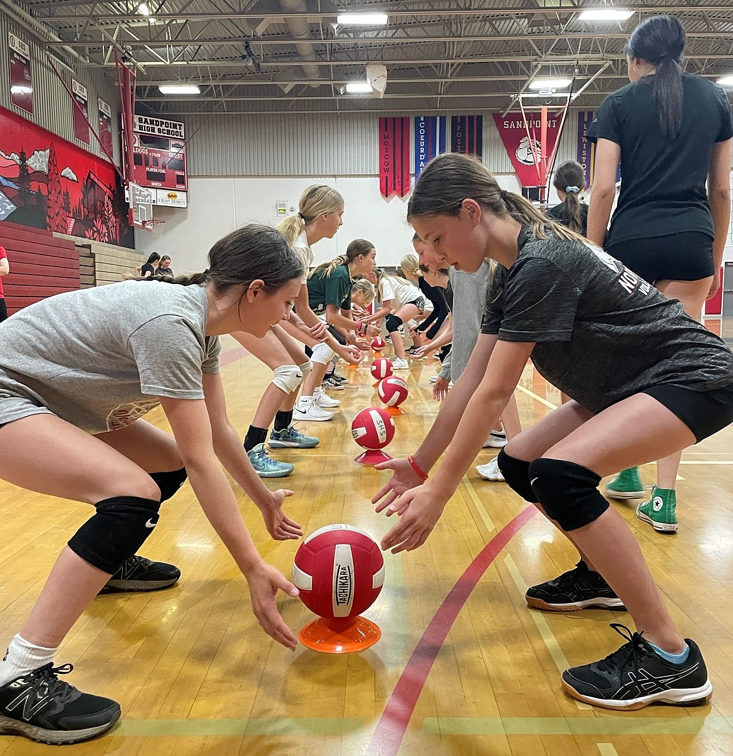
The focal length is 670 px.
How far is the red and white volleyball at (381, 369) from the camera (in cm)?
721.5
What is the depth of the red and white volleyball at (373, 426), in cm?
444.9
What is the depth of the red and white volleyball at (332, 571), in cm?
207.2
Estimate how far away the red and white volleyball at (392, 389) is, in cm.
595.7
